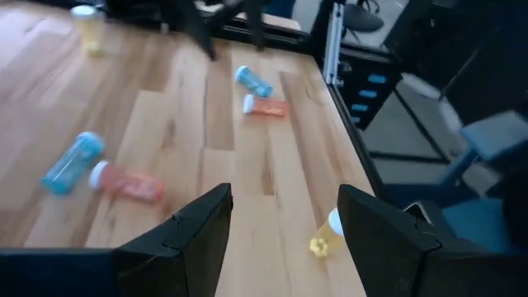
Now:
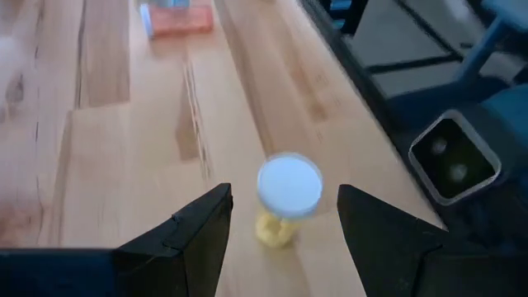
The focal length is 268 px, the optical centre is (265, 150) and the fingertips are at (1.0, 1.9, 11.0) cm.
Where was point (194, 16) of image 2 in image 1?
[273, 106]
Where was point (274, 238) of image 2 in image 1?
[320, 252]
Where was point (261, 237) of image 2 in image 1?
[313, 250]
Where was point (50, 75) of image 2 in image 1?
[189, 125]
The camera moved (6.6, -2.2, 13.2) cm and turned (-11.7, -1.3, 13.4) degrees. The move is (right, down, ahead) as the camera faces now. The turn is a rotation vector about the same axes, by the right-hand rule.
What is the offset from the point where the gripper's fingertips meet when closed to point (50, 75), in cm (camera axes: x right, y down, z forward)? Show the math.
Same point in image 1: (189, 125)
Lens distortion: small
Without the rotation = (189, 125) rotated by (11.7, 1.3, -13.4) degrees = (183, 87)
Disparity in x = 183 - 50 = 133 px
Pixels from centre = 183 - 265 = -82 px
Depth = (focal length × move right - pixels from centre × move ahead) / disparity = (268 × 6.6 - (-82) × 13.2) / 133 = (1768.8 - (-1082.4)) / 133 = 2851.2 / 133 = 21.4 cm
Right of the camera ≈ -17.4 cm
Down from the camera ≈ -6.1 cm
From the fingertips = (right, down, depth) - fingertips = (-17.4, -6.1, 21.4) - (1.0, 1.9, 11.0) = (-18.4, -8.0, 10.4) cm
Would closing now pinch that exact spot? no
